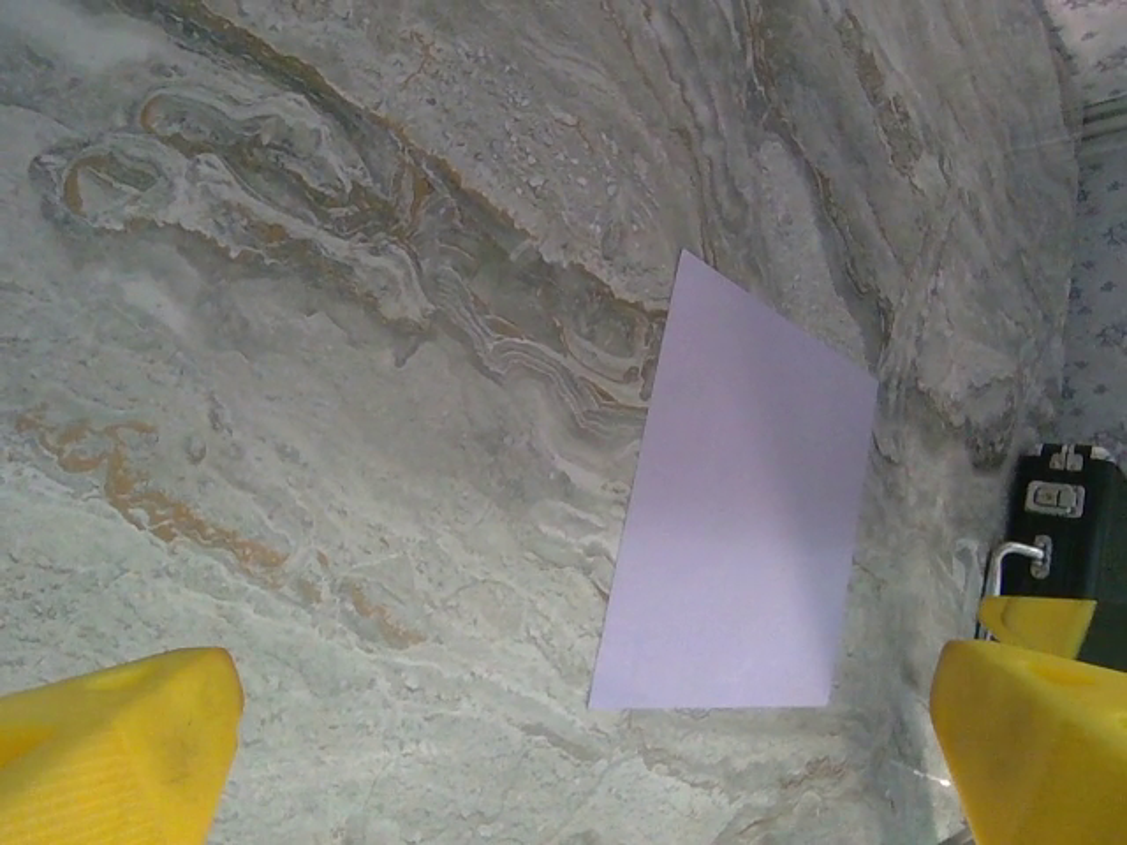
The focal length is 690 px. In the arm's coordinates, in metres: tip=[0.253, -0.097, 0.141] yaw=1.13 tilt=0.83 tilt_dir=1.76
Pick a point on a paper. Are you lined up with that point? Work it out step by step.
Paper: pixel (726, 611)
Going straight down, the gripper lands at: (271, 552)
Gap right in the image ~ 0.211 m
Gap up in the image ~ -0.054 m
Image right, in the arm's axes = (cos(yaw), sin(yaw)) = (cos(1.13), sin(1.13)) = (0.427, 0.904)
Image up, in the arm's axes = (-sin(yaw), cos(yaw)) = (-0.904, 0.427)
Move = gap right * image right + gap up * image up = 0.211 * (0.427, 0.904) + (-0.054) * (-0.904, 0.427) = (0.139, 0.168) m
New position = tip + move = (0.253, -0.097) + (0.139, 0.168) = (0.392, 0.071) m
Length of the move = sqrt(0.139**2 + 0.168**2) = 0.218 m
Lined up (within 0.02 m)? 0.218 >= 0.02, so no
